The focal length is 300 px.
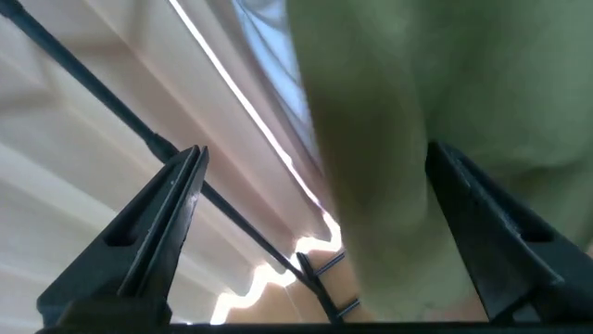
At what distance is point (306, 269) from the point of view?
46.10 inches

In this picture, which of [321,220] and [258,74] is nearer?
[258,74]

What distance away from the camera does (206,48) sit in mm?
595

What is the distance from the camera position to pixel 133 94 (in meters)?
0.62

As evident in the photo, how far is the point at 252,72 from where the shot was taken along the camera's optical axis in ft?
2.14

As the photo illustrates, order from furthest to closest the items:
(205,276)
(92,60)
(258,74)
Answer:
(205,276), (258,74), (92,60)

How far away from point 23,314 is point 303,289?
82.9cm

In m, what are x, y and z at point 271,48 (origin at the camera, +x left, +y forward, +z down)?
(0.044, 0.614, -0.237)

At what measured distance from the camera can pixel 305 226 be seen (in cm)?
114.9

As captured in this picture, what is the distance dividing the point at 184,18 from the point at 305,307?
39.16 inches

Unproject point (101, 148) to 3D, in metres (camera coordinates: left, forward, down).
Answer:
(0.416, 0.660, -0.038)

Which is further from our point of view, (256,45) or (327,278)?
(327,278)

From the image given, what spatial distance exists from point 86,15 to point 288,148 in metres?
0.51

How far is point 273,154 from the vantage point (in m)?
0.83

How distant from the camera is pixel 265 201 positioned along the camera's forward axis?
1.03 m

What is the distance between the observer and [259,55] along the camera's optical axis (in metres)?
0.65

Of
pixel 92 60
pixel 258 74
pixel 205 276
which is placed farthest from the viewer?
pixel 205 276

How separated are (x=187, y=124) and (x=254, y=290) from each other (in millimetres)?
778

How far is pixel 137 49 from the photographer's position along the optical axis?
1.967 ft

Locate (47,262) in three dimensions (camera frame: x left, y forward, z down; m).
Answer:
(0.597, 0.737, 0.233)

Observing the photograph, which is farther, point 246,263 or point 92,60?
point 246,263

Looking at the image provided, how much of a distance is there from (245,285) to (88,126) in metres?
0.81

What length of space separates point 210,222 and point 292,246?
1.321ft
